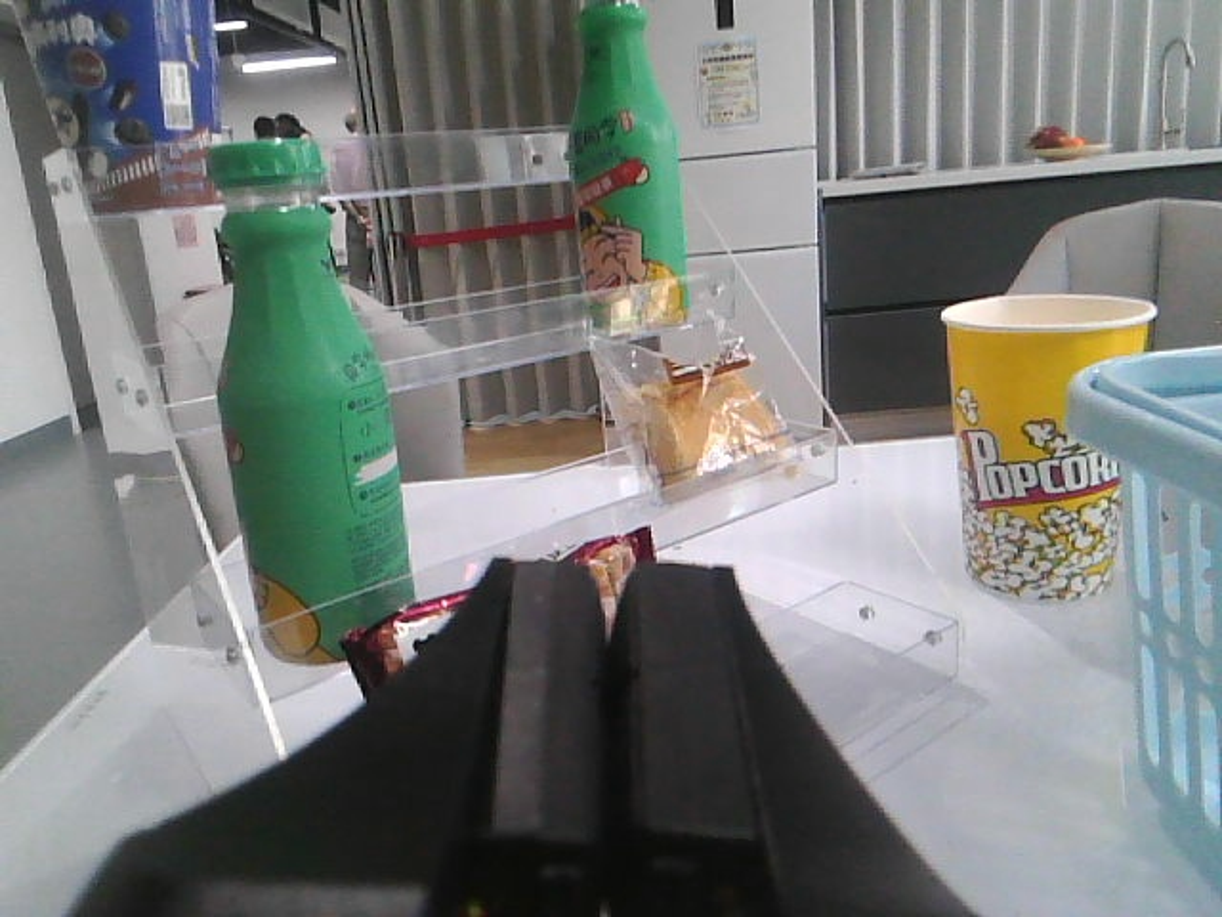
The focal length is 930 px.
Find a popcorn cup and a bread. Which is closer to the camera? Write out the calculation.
Popcorn cup: at (1043, 449), depth ≈ 56.0 cm
Bread: at (697, 423), depth ≈ 50.3 cm
Depths: 50.3 < 56.0
Closer to the camera: bread
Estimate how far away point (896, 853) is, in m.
0.07
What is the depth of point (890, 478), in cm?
84.1
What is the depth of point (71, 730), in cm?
54.7
